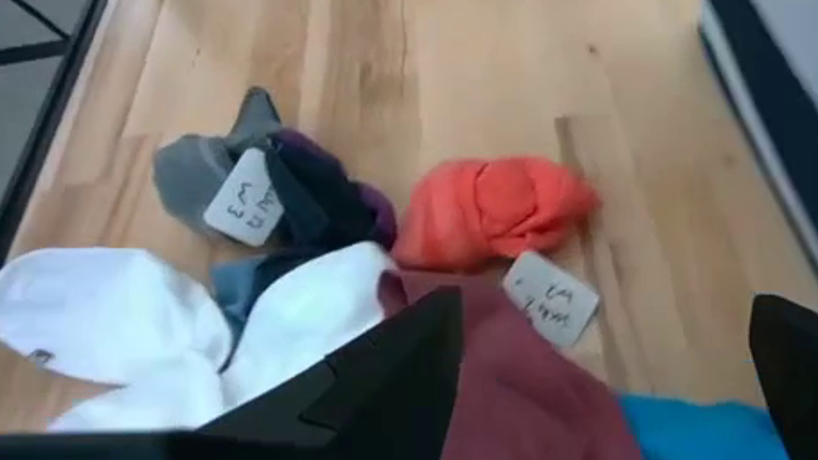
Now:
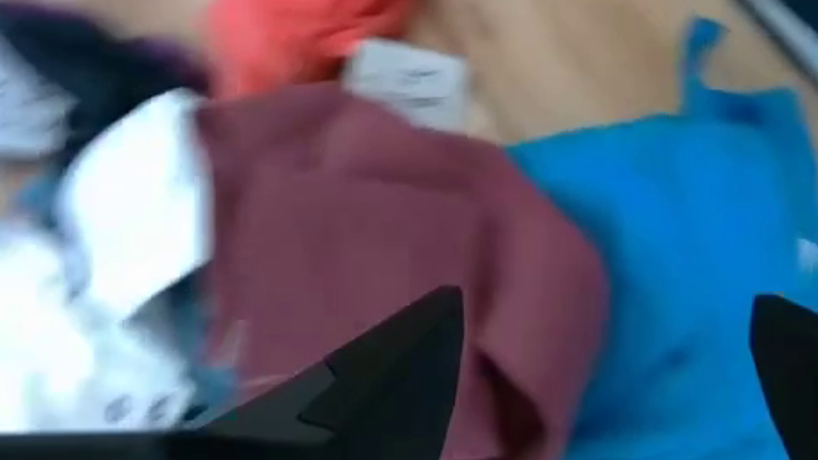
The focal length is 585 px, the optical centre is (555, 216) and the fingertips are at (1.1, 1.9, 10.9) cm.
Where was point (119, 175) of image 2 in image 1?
[304, 293]
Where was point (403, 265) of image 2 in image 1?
out of view
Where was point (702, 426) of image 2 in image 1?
out of view
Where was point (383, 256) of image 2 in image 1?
out of view
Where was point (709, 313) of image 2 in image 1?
out of view
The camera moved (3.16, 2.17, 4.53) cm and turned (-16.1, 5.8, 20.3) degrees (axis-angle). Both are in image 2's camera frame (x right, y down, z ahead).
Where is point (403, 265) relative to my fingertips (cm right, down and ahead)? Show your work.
In image 1: out of view, so can't triangulate
Depth ≈ 17.7 cm
Right of the camera = (x − centre x) × depth ÷ focal length = (403 − 555) × 17.7 ÷ 585 = -4.6 cm
Down from the camera = (y − centre y) × depth ÷ focal length = (265 − 216) × 17.7 ÷ 585 = 1.5 cm
From the fingertips = (right, down, depth) − fingertips = (-4.6, 1.5, 17.7) − (1.1, 1.9, 10.9) = (-5.7, -0.4, 6.8) cm
Would closing now pinch that exact spot? no
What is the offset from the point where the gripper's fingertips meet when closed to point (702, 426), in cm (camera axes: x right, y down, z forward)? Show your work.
In image 1: out of view, so can't triangulate
Depth ≈ 17.9 cm
Right of the camera = (x − centre x) × depth ÷ focal length = (702 − 555) × 17.9 ÷ 585 = 4.5 cm
Down from the camera = (y − centre y) × depth ÷ focal length = (426 − 216) × 17.9 ÷ 585 = 6.4 cm
From the fingertips = (right, down, depth) − fingertips = (4.5, 6.4, 17.9) − (1.1, 1.9, 10.9) = (3.4, 4.5, 7.0) cm
Would closing now pinch that exact spot? no
